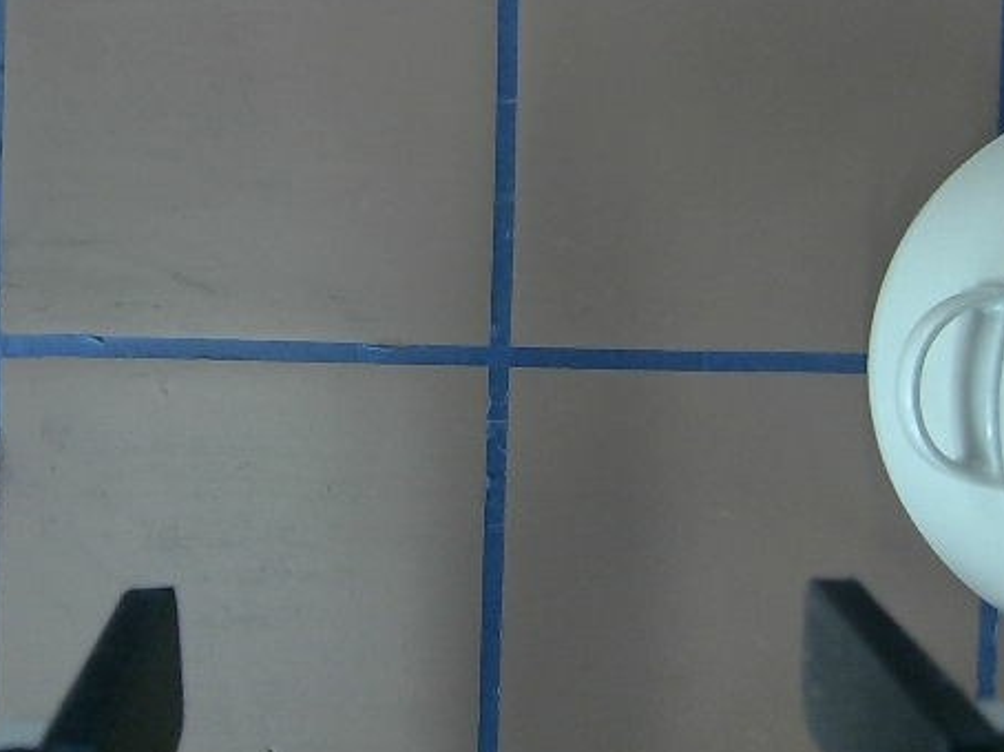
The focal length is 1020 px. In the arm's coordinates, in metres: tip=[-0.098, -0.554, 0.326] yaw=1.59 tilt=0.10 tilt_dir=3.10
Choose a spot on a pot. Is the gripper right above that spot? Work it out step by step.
Pot: pixel (989, 312)
Spot straight below the gripper: (427, 358)
Offset right in the image ≈ 0.206 m
Offset up in the image ≈ 0.026 m
Image right, in the arm's axes = (cos(yaw), sin(yaw)) = (cos(1.59), sin(1.59)) = (-0.019, 1.000)
Image up, in the arm's axes = (-sin(yaw), cos(yaw)) = (-1.000, -0.019)
Move = offset right · image right + offset up · image up = 0.206 · (-0.019, 1.000) + 0.026 · (-1.000, -0.019) = (-0.030, 0.206) m
Target = tip + move = (-0.098, -0.554) + (-0.030, 0.206) = (-0.128, -0.348) m
Distance to move = √((-0.030)² + 0.206²) = 0.208 m
Lined up (within 0.02 m)? 0.208 ≥ 0.02, so no
